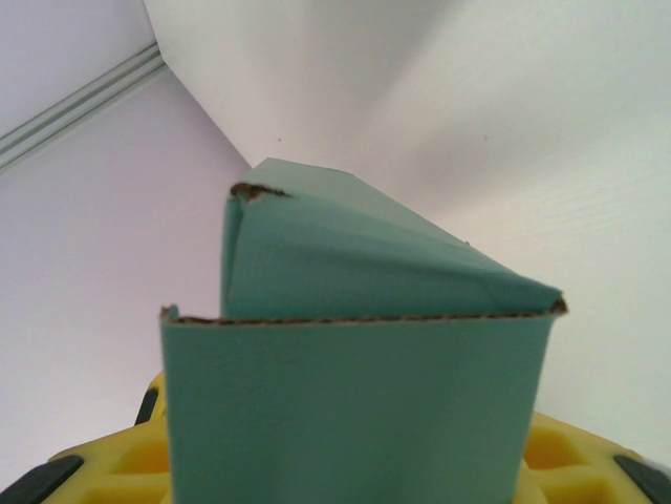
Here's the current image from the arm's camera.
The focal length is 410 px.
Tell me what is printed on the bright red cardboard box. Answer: The cardboard box is teal green, not red, and no printing is visible on it.
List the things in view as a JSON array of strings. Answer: ["cardboard box", "gripper fingers", "white surface", "pale surface with a grey strip"]
What's the depth to the point at x=503, y=126 in cm? Answer: Estimated at 20.8 centimetres.
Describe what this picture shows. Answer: A teal cardboard box with worn brown edges is seen close up between the yellow fingers of a gripper, with plain white and pale surfaces behind it.
